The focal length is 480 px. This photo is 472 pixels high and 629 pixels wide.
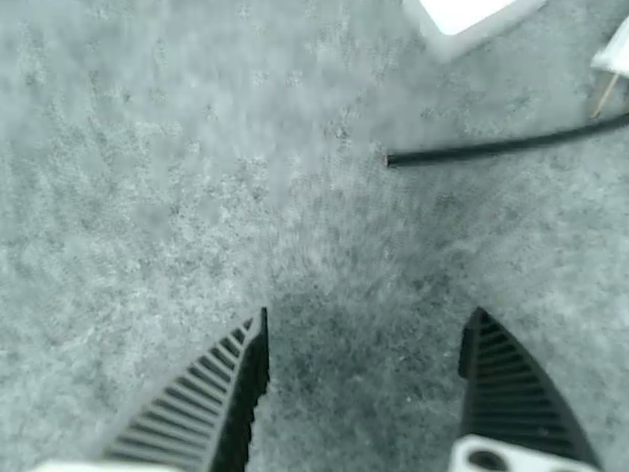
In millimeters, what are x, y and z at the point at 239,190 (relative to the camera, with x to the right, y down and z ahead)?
(-25, -15, 157)

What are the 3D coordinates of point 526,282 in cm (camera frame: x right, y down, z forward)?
(6.9, 1.5, 15.6)

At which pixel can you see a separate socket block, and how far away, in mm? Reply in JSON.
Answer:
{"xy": [466, 7], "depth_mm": 146}

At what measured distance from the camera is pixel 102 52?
157 mm

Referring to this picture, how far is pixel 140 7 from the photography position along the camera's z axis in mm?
157

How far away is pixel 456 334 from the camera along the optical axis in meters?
0.154

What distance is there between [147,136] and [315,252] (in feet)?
0.221

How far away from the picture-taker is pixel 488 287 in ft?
0.511

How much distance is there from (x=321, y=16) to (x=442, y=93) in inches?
1.86

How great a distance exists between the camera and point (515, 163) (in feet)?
0.515

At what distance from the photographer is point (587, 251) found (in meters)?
0.157

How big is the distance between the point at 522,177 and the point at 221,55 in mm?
107

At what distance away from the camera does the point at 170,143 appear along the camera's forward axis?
0.514 ft

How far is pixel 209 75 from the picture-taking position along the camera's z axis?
0.157m
